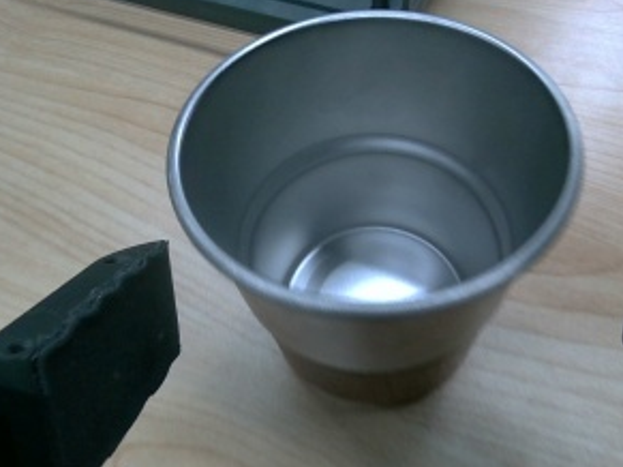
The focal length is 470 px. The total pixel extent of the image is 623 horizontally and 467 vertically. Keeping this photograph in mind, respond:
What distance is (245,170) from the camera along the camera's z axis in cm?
12.6

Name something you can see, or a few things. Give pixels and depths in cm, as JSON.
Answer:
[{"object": "cup", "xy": [380, 185], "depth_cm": 14.8}]

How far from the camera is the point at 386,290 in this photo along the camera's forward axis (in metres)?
0.154

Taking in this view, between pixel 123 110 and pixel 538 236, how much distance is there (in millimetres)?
210

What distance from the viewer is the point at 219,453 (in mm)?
141

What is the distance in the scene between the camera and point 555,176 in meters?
0.091

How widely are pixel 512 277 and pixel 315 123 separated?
0.079 metres

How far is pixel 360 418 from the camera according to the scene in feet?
0.460

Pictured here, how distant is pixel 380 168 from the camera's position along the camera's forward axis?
0.144 m

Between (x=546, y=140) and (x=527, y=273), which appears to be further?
(x=527, y=273)

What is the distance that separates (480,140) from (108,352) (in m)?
0.099

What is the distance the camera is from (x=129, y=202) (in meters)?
0.199

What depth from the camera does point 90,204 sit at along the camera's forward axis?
0.201m

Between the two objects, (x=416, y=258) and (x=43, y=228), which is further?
(x=43, y=228)

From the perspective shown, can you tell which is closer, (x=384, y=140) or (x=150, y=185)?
(x=384, y=140)

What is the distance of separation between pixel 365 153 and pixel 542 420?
0.316ft

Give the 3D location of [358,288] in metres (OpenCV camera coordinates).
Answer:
(0.016, 0.018, 0.156)

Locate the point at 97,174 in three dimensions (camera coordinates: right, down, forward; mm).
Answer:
(-91, -25, 210)
